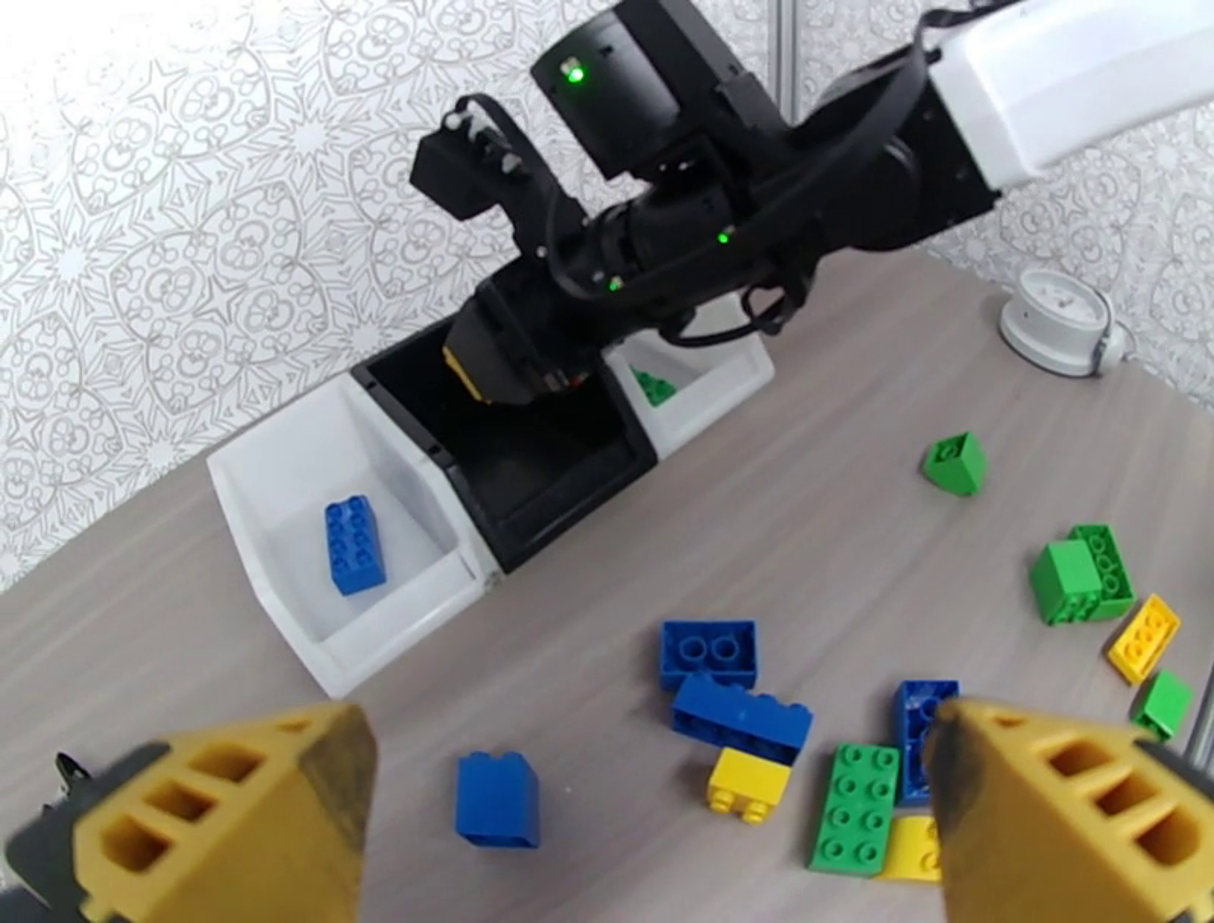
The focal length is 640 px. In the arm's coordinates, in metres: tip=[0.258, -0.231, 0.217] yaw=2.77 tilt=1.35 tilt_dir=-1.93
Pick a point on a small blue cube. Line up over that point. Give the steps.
Small blue cube: at (498, 799)
Going straight down, the gripper lands at: (663, 905)
Error right in the image ≈ -0.071 m
Error up in the image ≈ 0.045 m
Image right, in the arm's axes = (cos(yaw), sin(yaw)) = (cos(2.77), sin(2.77)) = (-0.932, 0.363)
Image up, in the arm's axes = (-sin(yaw), cos(yaw)) = (-0.363, -0.932)
Move = error right · image right + error up · image up = -0.071 · (-0.932, 0.363) + 0.045 · (-0.363, -0.932) = (0.050, -0.068) m
Goal = tip + move = (0.258, -0.231) + (0.050, -0.068) = (0.308, -0.299) m
Distance to move = √(0.050² + (-0.068)²) = 0.084 m
Lined up already (within 0.02 m)? 0.084 ≥ 0.02, so no
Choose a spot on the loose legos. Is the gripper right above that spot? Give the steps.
Loose legos: at (742, 715)
Going straight down, the gripper lands at: (663, 905)
Error right in the image ≈ 0.038 m
Error up in the image ≈ 0.086 m
Image right, in the arm's axes = (cos(yaw), sin(yaw)) = (cos(2.77), sin(2.77)) = (-0.932, 0.363)
Image up, in the arm's axes = (-sin(yaw), cos(yaw)) = (-0.363, -0.932)
Move = error right · image right + error up · image up = 0.038 · (-0.932, 0.363) + 0.086 · (-0.363, -0.932) = (-0.067, -0.066) m
Goal = tip + move = (0.258, -0.231) + (-0.067, -0.066) = (0.191, -0.297) m
Distance to move = √((-0.067)² + (-0.066)²) = 0.094 m
Lined up (within 0.02 m)? 0.094 ≥ 0.02, so no
